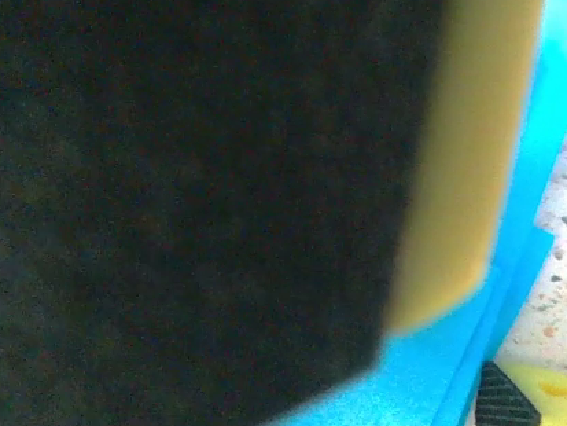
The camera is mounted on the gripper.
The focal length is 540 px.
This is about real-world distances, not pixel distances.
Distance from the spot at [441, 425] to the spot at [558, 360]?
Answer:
0.023 meters or so.
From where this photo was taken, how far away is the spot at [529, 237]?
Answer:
Approximately 0.084 meters.
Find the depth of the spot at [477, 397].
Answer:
Estimated at 0.093 meters.
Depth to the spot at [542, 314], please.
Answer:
Somewhere near 0.086 meters.
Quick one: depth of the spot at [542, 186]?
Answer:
I'd estimate 0.080 meters.
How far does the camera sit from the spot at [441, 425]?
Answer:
Somewhere near 0.091 meters.
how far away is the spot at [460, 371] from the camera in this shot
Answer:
Approximately 0.088 meters.
